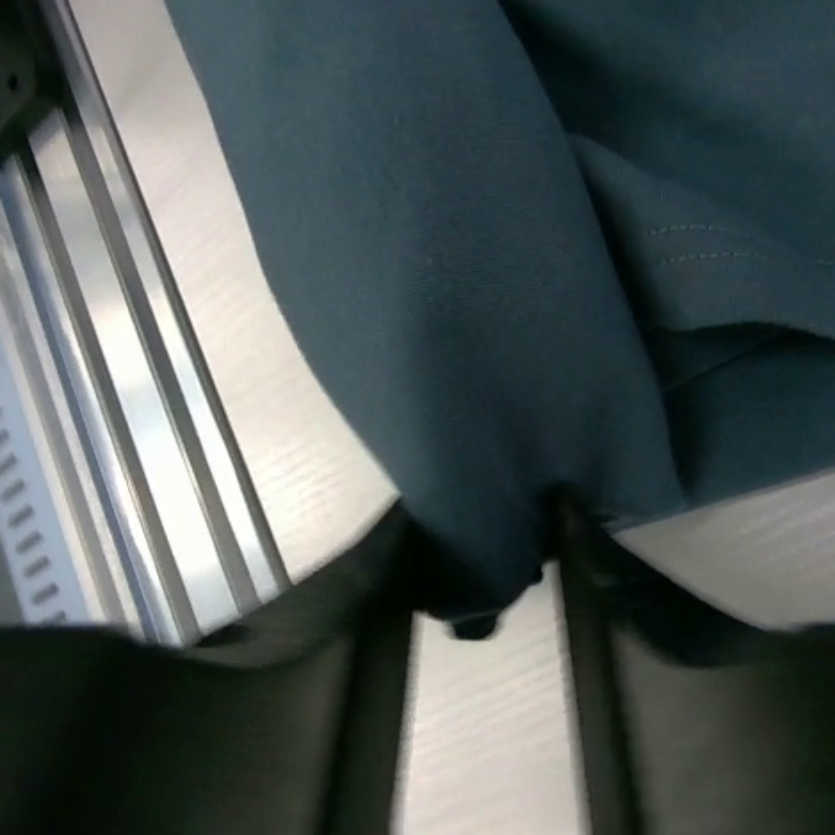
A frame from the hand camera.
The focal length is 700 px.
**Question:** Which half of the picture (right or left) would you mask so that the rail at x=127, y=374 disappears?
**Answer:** Left.

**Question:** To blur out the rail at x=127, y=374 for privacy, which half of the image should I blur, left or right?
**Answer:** Left.

